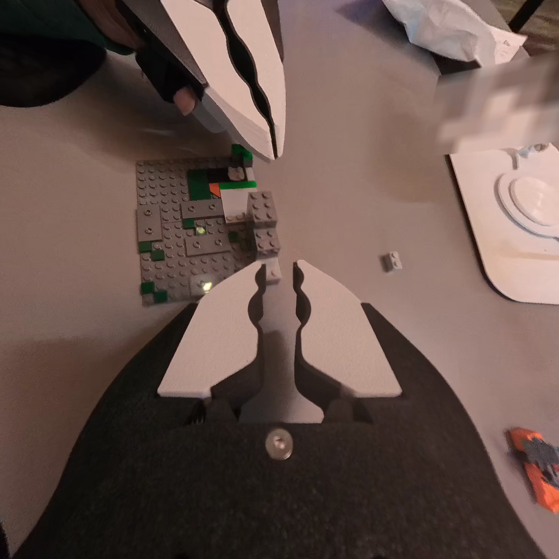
the depth at the spot at x=289, y=390? Answer in a sentence. -> I'd say 0.160 m.
Find the depth of the spot at x=83, y=92. Tell me briefly. -> 0.218 m, roughly.
Need to know the nearer one: the spot at x=70, y=354 or the spot at x=236, y=401. Answer in a sentence. -> It looks like the spot at x=236, y=401 is nearer.
